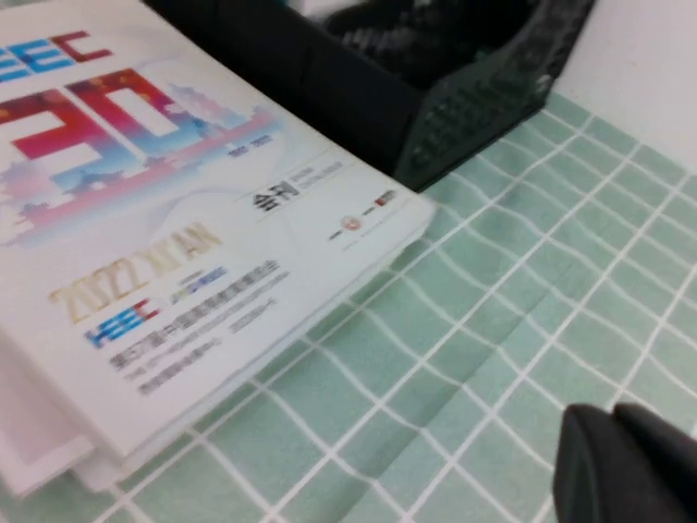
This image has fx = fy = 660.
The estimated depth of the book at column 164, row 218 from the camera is 32.9 centimeters.
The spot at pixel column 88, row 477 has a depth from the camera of 27.5 centimeters.
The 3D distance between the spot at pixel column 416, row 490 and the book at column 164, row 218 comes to 18.1 centimeters.
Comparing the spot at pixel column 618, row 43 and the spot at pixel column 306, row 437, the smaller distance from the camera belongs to the spot at pixel column 306, row 437.
